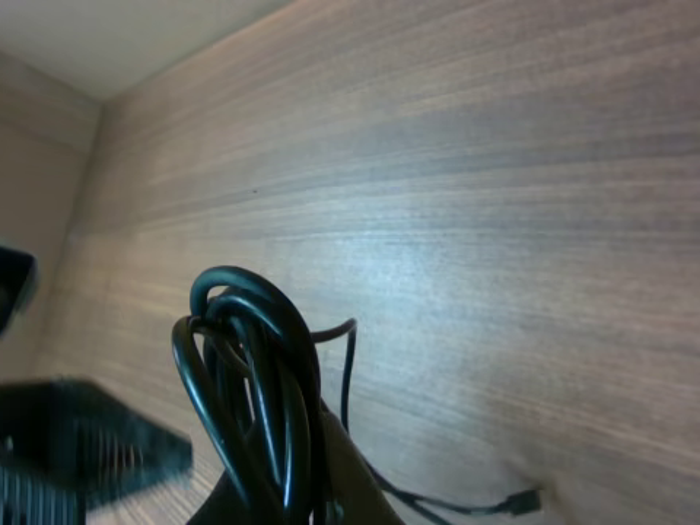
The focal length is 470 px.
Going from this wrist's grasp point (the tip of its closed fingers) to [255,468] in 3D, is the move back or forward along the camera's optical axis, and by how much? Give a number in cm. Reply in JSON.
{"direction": "back", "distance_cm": 2.7}

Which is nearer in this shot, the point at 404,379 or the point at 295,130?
the point at 404,379

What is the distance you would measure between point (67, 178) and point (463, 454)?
874 mm

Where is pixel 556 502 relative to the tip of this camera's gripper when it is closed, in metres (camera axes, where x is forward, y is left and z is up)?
(0.160, -0.116, -0.089)

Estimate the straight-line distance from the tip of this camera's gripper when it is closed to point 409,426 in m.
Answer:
0.240

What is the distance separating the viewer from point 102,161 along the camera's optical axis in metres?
0.822

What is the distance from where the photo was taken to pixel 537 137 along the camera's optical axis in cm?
30.9

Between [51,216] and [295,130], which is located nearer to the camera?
[295,130]

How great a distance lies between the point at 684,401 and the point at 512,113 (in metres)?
0.193

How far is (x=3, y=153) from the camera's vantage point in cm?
77.1

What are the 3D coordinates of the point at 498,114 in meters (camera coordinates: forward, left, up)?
(0.331, -0.099, 0.100)

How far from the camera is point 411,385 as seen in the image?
32.3 cm

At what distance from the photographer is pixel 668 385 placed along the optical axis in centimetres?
23.9

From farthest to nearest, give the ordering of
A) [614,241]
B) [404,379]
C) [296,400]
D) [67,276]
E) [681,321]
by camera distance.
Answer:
[67,276]
[404,379]
[614,241]
[681,321]
[296,400]

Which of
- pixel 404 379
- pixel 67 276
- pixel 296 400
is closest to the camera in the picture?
pixel 296 400

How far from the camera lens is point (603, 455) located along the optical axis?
248mm

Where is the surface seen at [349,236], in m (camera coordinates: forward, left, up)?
(0.391, 0.002, 0.021)

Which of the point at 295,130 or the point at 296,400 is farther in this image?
the point at 295,130

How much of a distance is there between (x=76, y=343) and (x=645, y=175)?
0.760 metres

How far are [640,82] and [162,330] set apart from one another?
506 mm

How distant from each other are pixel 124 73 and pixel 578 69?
718 mm

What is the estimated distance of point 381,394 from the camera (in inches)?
13.23

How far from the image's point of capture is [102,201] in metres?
0.775

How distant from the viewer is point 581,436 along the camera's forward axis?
0.256 metres

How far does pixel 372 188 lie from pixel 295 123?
139 mm

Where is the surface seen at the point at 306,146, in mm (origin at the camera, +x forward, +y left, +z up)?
(453, 42, 112)

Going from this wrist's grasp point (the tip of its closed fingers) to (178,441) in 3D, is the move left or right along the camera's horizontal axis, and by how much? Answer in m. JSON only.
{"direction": "left", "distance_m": 0.063}
